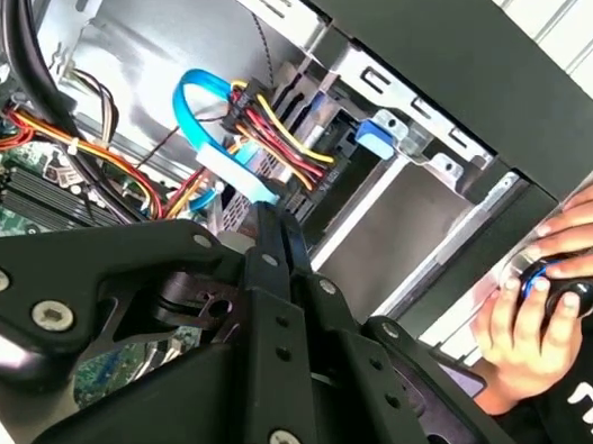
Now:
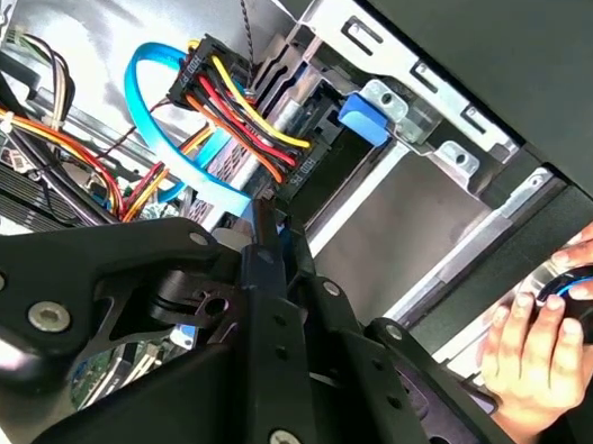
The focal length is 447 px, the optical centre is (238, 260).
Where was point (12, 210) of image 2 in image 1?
[53, 221]
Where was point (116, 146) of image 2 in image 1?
[144, 162]
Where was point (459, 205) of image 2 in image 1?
[448, 203]
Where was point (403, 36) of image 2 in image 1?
[405, 80]
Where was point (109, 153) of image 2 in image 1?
[139, 168]
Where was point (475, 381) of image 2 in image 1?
[467, 361]
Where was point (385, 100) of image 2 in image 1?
[391, 124]
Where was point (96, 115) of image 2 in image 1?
[128, 136]
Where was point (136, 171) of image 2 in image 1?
[163, 183]
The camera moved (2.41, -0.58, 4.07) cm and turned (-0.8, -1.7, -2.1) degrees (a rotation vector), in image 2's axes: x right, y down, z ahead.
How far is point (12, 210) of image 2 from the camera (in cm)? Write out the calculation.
Same point in image 1: (53, 221)
Lens distortion: small
Without the rotation = (53, 221) rotated by (0.8, 1.7, 2.1) degrees = (70, 209)
Shift in x = 70 − 12 = 58 px
Pixels from centre = 70 − 238 = -168 px
Depth = (focal length × move right − pixels from centre × move ahead) ÷ shift = (447 × 2.41 − (-168) × 4.07) ÷ 58 = (1077.27 − (-683.76)) ÷ 58 = 1761.03 ÷ 58 = 30.4 cm
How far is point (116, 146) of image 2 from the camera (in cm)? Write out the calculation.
Same point in image 1: (144, 162)
Lens distortion: small
Without the rotation = (144, 162) rotated by (0.8, 1.7, 2.1) degrees = (161, 153)
Shift in x = 161 − 116 = 45 px
Pixels from centre = 161 − 238 = -77 px
Depth = (focal length × move right − pixels from centre × move ahead) ÷ shift = (447 × 2.41 − (-77) × 4.07) ÷ 45 = (1077.27 − (-313.39)) ÷ 45 = 1390.66 ÷ 45 = 30.9 cm
